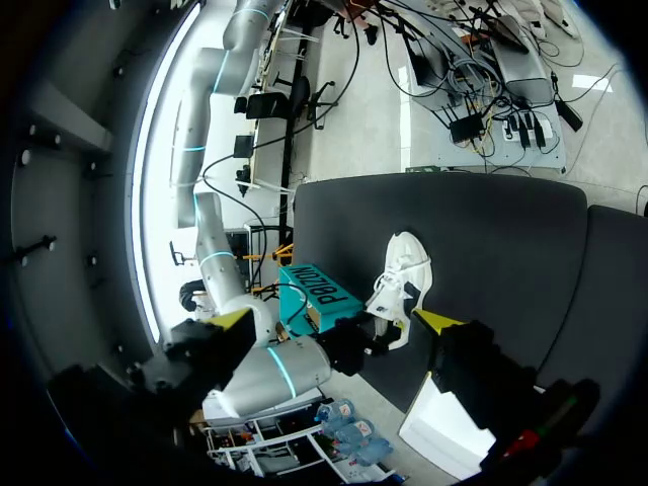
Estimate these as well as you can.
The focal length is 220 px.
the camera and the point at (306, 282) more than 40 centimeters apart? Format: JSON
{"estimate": true}

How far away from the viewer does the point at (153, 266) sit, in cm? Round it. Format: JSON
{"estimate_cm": 251}

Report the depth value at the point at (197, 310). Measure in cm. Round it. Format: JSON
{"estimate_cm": 296}

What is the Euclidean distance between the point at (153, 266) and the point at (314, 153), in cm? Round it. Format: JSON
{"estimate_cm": 303}

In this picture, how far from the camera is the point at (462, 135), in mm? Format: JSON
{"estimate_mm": 862}

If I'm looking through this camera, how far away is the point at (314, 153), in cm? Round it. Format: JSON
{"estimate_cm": 266}

